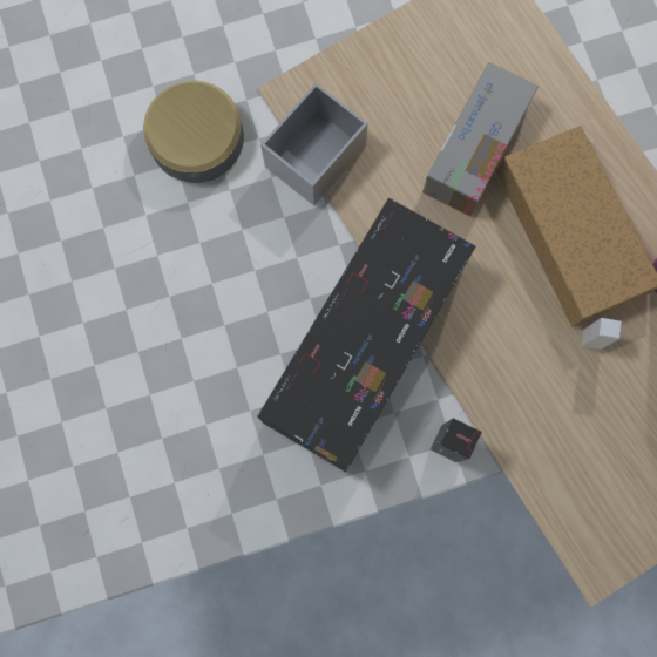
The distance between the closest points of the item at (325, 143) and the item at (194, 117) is 0.024 metres.
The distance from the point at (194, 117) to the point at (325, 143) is 0.118 metres.
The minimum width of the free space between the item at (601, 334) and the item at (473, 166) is 0.139 metres.
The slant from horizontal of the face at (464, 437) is 0 deg.
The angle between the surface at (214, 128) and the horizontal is 0 deg.
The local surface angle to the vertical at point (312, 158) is 90 deg.
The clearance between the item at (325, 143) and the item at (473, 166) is 0.064 metres.
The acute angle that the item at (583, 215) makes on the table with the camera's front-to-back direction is 22 deg.
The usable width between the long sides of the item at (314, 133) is 0.053 metres.
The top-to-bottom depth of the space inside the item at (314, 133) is 0.049 metres.
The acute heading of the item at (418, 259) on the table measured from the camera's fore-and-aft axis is 31 deg.
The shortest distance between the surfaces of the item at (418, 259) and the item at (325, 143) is 0.058 metres.
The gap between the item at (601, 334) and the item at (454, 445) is 0.127 metres.
